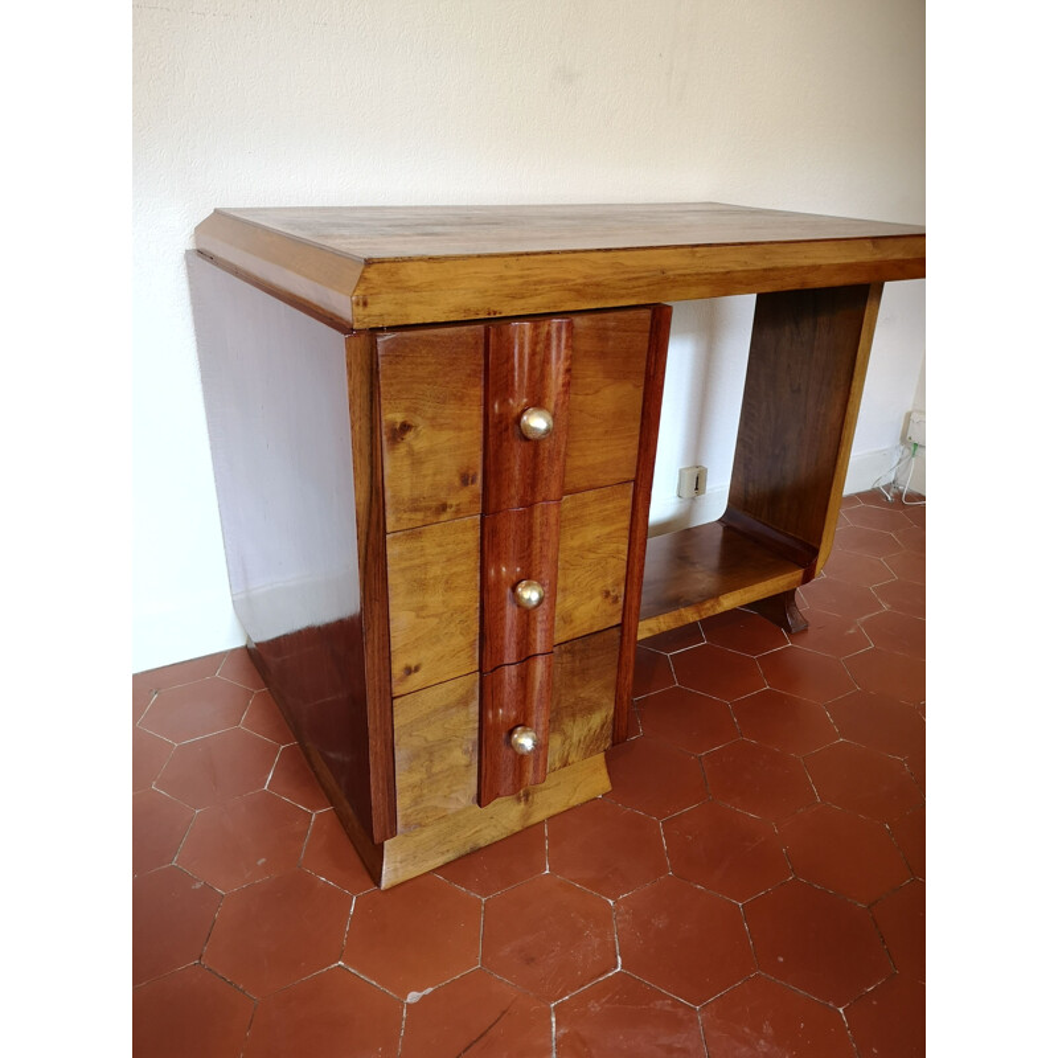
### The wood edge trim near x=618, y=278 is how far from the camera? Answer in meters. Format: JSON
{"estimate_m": 1.50}

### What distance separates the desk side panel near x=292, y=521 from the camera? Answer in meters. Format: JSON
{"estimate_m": 1.68}

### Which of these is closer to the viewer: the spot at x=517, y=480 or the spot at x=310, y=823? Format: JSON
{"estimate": "spot at x=517, y=480"}

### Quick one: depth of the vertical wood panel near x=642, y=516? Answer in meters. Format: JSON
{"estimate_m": 1.65}

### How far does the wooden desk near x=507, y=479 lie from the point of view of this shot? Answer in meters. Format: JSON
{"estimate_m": 1.49}

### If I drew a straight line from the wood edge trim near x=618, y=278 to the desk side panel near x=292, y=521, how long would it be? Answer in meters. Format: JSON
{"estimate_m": 0.57}

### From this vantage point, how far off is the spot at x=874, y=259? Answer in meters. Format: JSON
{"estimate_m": 1.83}

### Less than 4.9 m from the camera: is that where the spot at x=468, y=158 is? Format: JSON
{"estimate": true}

